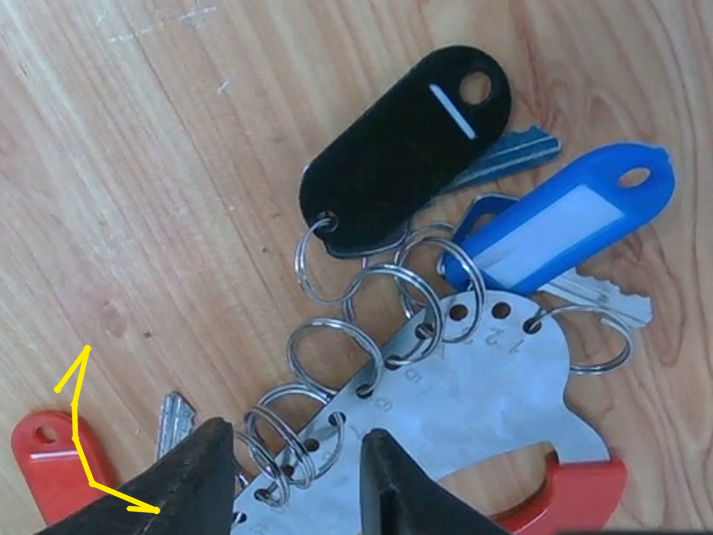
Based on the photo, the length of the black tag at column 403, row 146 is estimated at 5 cm.
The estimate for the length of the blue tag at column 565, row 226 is 4 cm.
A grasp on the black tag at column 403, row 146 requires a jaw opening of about 2 cm.
